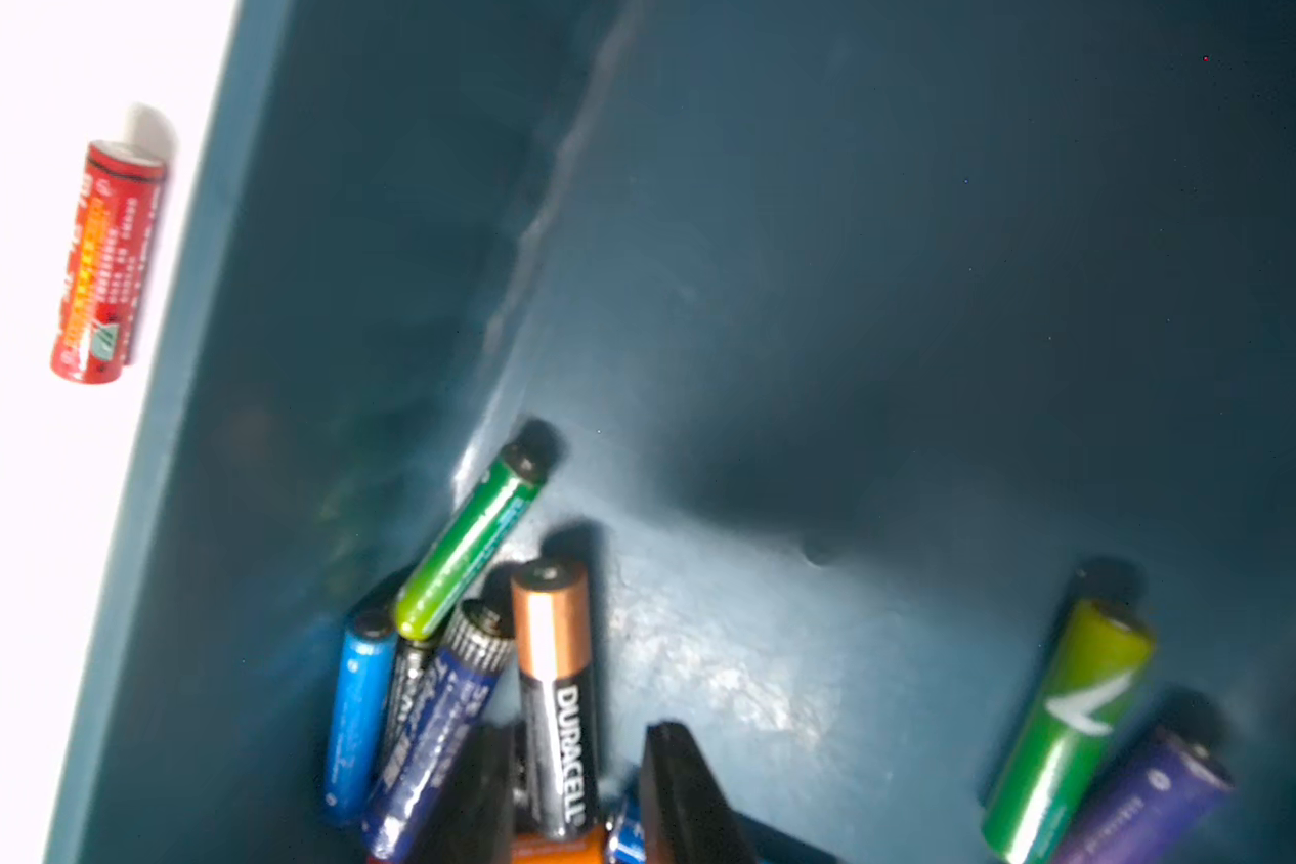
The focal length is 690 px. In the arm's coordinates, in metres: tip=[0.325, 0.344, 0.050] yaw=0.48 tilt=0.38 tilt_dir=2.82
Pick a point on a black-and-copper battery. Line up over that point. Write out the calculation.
Black-and-copper battery: pixel (549, 584)
Spot straight below the gripper: (617, 612)
Gap right in the image: about -0.011 m
Gap up in the image: about 0.008 m
Image right, in the arm's axes = (cos(yaw), sin(yaw)) = (cos(0.48), sin(0.48)) = (0.887, 0.462)
Image up, in the arm's axes = (-sin(yaw), cos(yaw)) = (-0.462, 0.887)
Move = gap right * image right + gap up * image up = -0.011 * (0.887, 0.462) + 0.008 * (-0.462, 0.887) = (-0.013, 0.002) m
New position = tip + move = (0.325, 0.344) + (-0.013, 0.002) = (0.312, 0.346) m
Distance to move = sqrt((-0.013)^2 + 0.002^2) = 0.013 m
Already lined up (within 0.02 m)? 0.013 < 0.02, so yes
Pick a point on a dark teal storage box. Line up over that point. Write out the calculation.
Dark teal storage box: pixel (923, 139)
Spot straight below the gripper: (617, 612)
Gap right in the image: about 0.046 m
Gap up in the image: about 0.080 m
Image right, in the arm's axes = (cos(yaw), sin(yaw)) = (cos(0.48), sin(0.48)) = (0.887, 0.462)
Image up, in the arm's axes = (-sin(yaw), cos(yaw)) = (-0.462, 0.887)
Move = gap right * image right + gap up * image up = 0.046 * (0.887, 0.462) + 0.080 * (-0.462, 0.887) = (0.004, 0.092) m
New position = tip + move = (0.325, 0.344) + (0.004, 0.092) = (0.329, 0.436) m
Distance to move = sqrt(0.004^2 + 0.092^2) = 0.092 m
Already lined up (within 0.02 m)? 0.092 >= 0.02, so no
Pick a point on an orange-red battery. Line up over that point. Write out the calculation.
Orange-red battery: pixel (125, 174)
Spot straight below the gripper: (617, 612)
Gap right in the image: about -0.101 m
Gap up in the image: about 0.076 m
Image right, in the arm's axes = (cos(yaw), sin(yaw)) = (cos(0.48), sin(0.48)) = (0.887, 0.462)
Image up, in the arm's axes = (-sin(yaw), cos(yaw)) = (-0.462, 0.887)
Move = gap right * image right + gap up * image up = -0.101 * (0.887, 0.462) + 0.076 * (-0.462, 0.887) = (-0.125, 0.021) m
New position = tip + move = (0.325, 0.344) + (-0.125, 0.021) = (0.200, 0.365) m
Distance to move = sqrt((-0.125)^2 + 0.021^2) = 0.127 m
Already lined up (within 0.02 m)? 0.127 >= 0.02, so no
